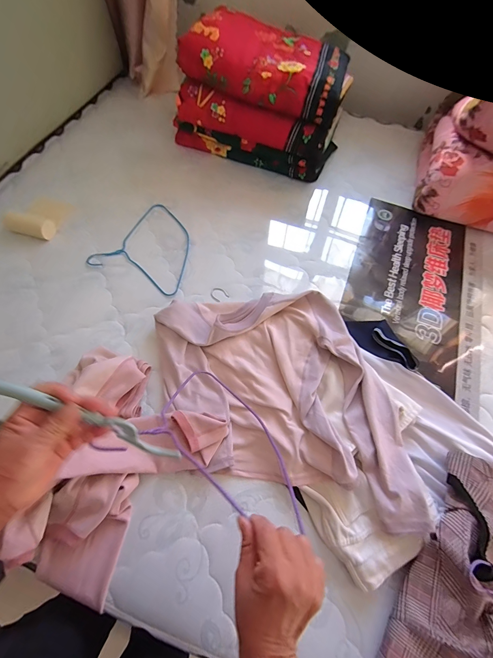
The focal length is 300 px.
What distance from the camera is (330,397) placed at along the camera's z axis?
66.0cm

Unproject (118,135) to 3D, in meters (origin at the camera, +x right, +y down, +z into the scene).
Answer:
(-0.492, -0.738, 1.155)

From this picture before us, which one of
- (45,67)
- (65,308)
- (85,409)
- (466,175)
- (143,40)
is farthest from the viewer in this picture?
(143,40)

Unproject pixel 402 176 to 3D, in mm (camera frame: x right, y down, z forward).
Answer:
(566, -552, 1123)

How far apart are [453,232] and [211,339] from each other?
2.773 ft

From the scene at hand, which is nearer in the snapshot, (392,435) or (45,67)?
(392,435)

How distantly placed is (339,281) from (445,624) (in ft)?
2.409

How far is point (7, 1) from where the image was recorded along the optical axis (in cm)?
91.7

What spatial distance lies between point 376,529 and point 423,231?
87.1cm

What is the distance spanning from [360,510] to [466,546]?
16.9cm

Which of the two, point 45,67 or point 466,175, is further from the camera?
point 45,67

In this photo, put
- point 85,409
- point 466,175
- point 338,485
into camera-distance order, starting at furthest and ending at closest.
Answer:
point 466,175 > point 338,485 > point 85,409

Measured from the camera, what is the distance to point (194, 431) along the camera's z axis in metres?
0.601

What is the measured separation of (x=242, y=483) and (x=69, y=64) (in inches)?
61.11

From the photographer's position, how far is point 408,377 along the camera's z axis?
0.724 m

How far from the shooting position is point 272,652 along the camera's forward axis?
0.790 ft

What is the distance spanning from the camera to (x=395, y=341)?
0.753 metres

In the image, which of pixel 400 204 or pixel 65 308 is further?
pixel 400 204

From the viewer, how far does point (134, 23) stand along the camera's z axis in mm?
1203

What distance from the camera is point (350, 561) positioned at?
20.84 inches

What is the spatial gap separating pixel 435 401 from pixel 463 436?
3.67 inches

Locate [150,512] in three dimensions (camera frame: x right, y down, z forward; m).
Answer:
(-0.190, 0.361, 0.569)

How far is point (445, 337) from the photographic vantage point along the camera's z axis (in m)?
0.796
